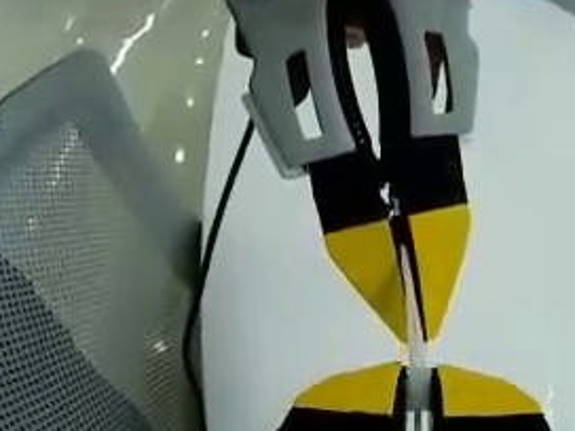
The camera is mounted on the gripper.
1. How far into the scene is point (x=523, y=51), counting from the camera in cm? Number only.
78.5
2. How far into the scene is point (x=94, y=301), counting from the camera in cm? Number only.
25.4
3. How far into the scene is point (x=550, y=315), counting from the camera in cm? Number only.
29.7
